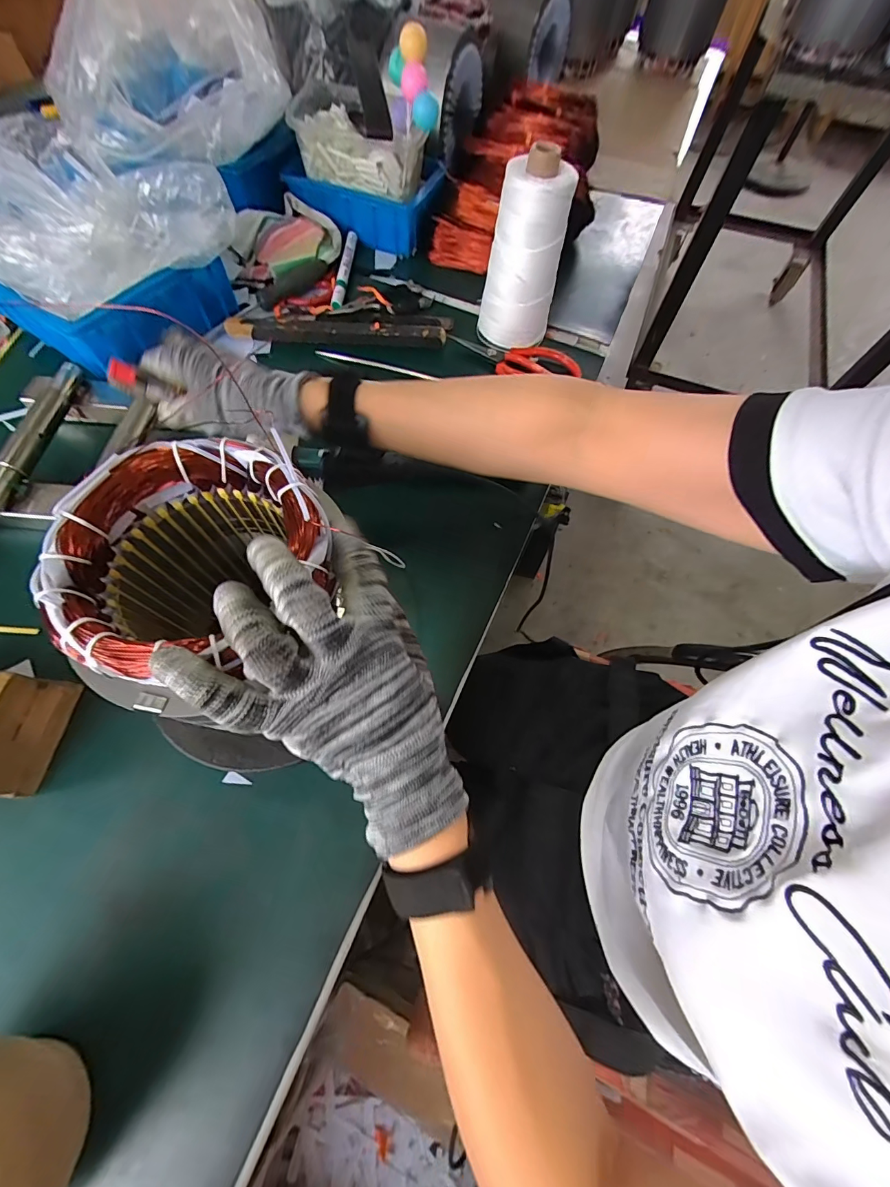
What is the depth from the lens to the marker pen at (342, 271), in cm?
55.8
